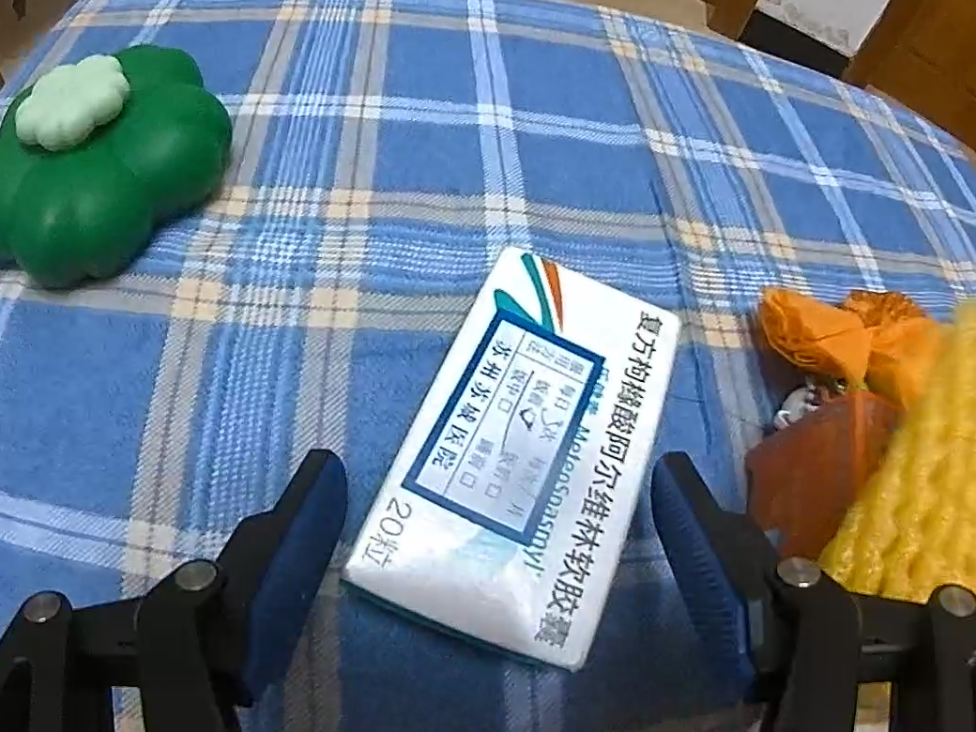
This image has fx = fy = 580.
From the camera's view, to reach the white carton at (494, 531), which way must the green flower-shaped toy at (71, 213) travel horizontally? right
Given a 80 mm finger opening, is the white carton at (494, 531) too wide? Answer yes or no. no
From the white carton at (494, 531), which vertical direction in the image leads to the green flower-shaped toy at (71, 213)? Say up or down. up
